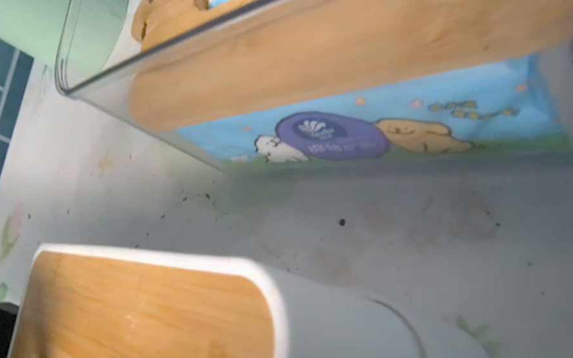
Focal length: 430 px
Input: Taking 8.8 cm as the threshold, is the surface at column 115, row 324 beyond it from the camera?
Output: Yep
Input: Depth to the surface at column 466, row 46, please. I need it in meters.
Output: Depth: 0.112 m.
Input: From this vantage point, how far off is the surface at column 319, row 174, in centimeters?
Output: It's roughly 22.0 cm from the lens.
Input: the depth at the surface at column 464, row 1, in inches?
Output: The camera is 4.4 in from the surface at column 464, row 1.
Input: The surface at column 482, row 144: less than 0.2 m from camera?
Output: Yep
